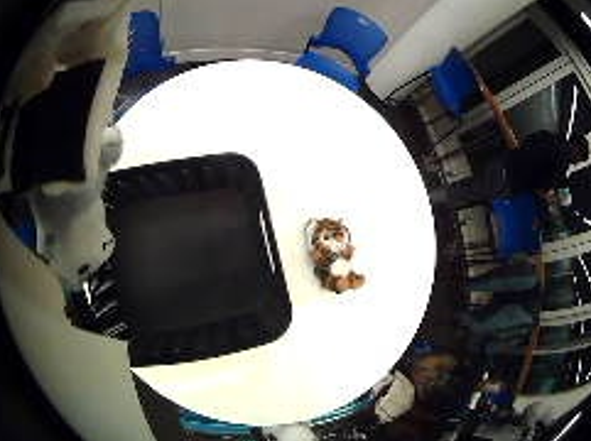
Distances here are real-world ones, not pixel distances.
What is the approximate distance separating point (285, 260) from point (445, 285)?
2150 millimetres

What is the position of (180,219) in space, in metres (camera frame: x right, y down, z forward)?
(-0.241, 0.002, 0.356)

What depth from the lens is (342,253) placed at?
0.41m

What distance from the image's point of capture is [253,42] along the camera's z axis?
121.5cm

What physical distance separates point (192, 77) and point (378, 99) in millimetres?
2248

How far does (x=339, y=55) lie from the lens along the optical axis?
1443mm

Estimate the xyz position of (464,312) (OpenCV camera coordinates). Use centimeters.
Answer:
(139.2, 84.4, 107.4)

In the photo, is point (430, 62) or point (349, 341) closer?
point (349, 341)

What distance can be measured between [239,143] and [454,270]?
8.085ft

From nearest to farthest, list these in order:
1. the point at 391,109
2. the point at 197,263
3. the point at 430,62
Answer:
the point at 197,263 < the point at 430,62 < the point at 391,109

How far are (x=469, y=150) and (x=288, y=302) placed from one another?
9.388ft

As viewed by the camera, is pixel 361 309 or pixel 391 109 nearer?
pixel 361 309

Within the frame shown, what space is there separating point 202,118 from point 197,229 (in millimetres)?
275

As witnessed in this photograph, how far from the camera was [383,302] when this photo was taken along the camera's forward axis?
46.8 centimetres

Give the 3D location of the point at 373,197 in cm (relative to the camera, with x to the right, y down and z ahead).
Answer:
(23.6, -6.8, 52.2)

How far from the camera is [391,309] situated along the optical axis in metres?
0.47

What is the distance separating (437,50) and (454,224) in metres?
2.10

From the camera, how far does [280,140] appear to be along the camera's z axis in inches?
18.15

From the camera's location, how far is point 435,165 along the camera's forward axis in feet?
6.46

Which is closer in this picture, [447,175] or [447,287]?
[447,287]

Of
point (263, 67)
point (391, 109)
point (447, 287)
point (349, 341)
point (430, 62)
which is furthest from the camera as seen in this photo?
point (391, 109)

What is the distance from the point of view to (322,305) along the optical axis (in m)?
0.42

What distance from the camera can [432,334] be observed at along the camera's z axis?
1418 mm
